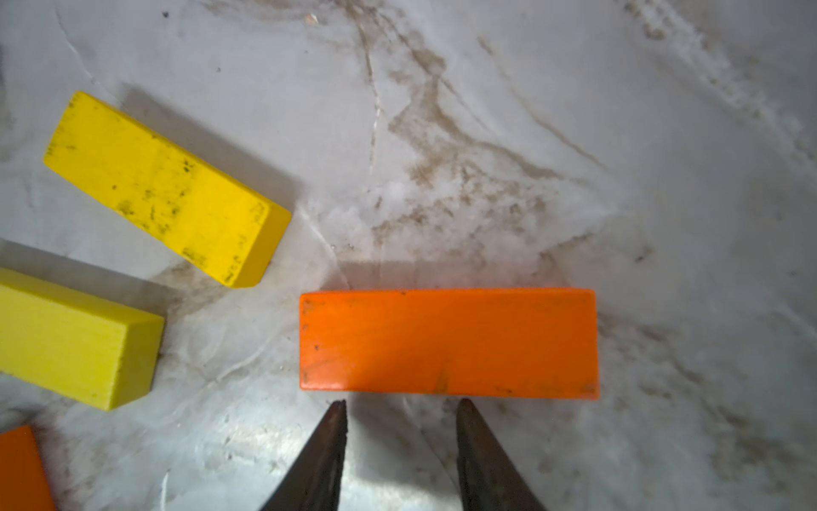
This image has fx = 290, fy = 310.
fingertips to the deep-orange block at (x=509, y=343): 4.2 cm
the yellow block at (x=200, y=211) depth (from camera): 9.9 cm
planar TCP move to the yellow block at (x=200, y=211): 7.1 cm to the left and 5.6 cm up
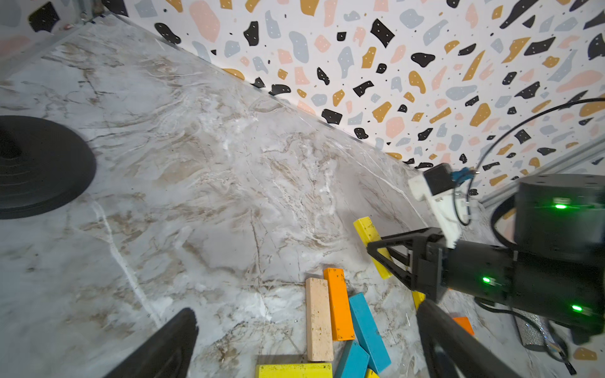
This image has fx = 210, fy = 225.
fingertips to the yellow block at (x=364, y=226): 26.0 cm
